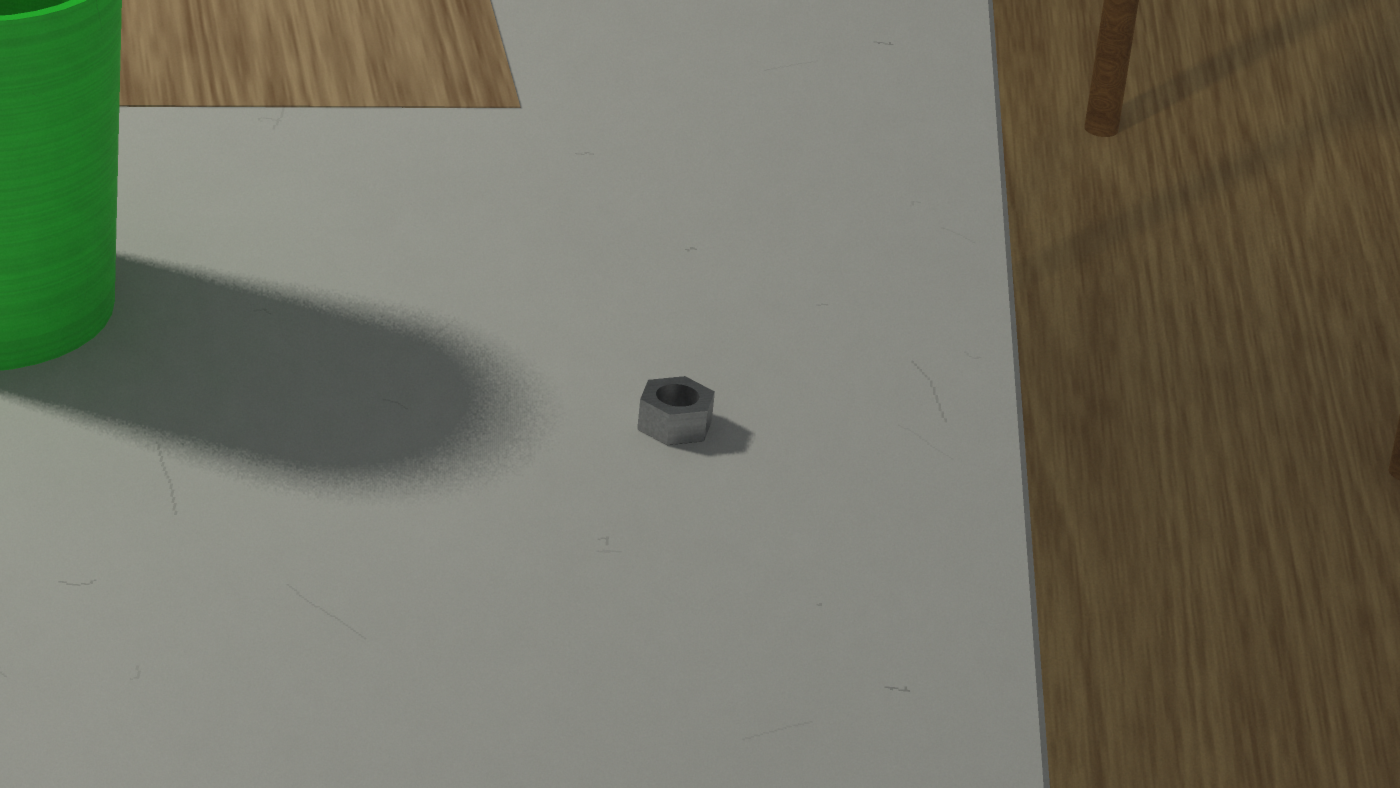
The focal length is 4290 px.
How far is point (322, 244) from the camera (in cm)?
127.7
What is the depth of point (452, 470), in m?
1.175
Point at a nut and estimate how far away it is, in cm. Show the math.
Pixel: (676, 410)
Edge pixels: (639, 406), (711, 414)
Span in pixels = sqrt((711 - 639)^2 + (414 - 406)^2) = 72 px
Real span ≈ 2.0 cm
Depth = focal length * real span / span in pixels = 4290 * 2.0 / 72 = 119.2 cm
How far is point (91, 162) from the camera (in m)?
1.187
